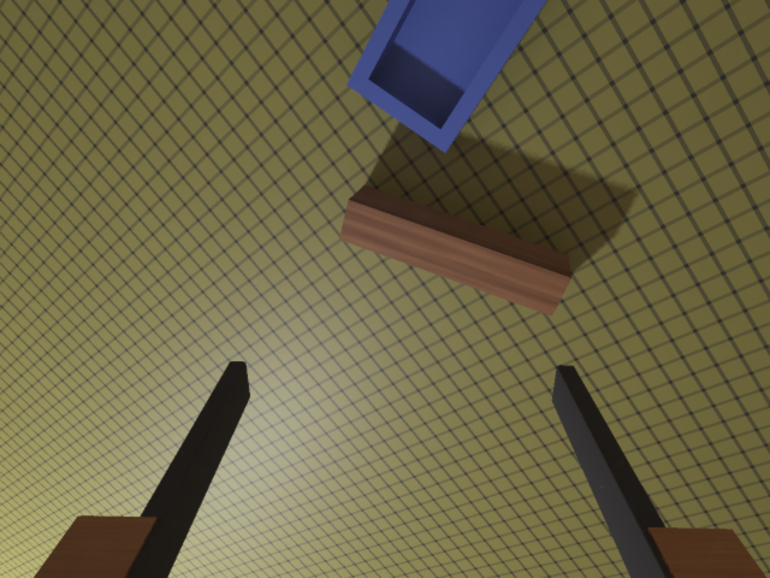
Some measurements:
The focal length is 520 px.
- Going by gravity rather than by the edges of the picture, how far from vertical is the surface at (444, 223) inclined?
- About 0 degrees
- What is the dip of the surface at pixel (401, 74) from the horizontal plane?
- About 0 degrees
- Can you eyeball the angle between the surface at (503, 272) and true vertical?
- About 90 degrees
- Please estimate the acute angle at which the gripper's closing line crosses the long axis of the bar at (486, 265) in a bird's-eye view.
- About 15 degrees
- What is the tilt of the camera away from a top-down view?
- About 31 degrees
